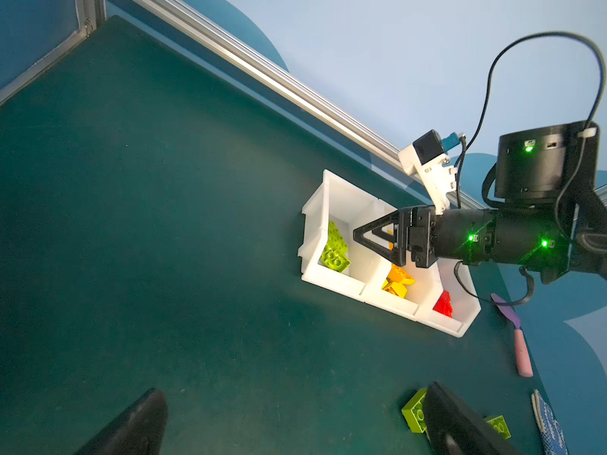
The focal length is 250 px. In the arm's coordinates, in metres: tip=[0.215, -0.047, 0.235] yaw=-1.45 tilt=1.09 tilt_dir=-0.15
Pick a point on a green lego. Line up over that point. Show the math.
Green lego: pixel (412, 411)
Where the gripper would land: (187, 413)
Gap right in the picture ≈ 0.316 m
Gap up in the picture ≈ 0.003 m
Picture right, in the arm's axes = (cos(yaw), sin(yaw)) = (cos(-1.45), sin(-1.45)) = (0.121, -0.993)
Picture up, in the arm's axes = (-sin(yaw), cos(yaw)) = (0.993, 0.121)
Move = gap right × picture right + gap up × picture up = 0.316 × (0.121, -0.993) + 0.003 × (0.993, 0.121) = (0.041, -0.313) m
Goal = tip + move = (0.215, -0.047) + (0.041, -0.313) = (0.256, -0.360) m
Distance to move = √(0.041² + (-0.313)²) = 0.316 m
Lined up before the move (within 0.02 m)? 0.316 ≥ 0.02, so no
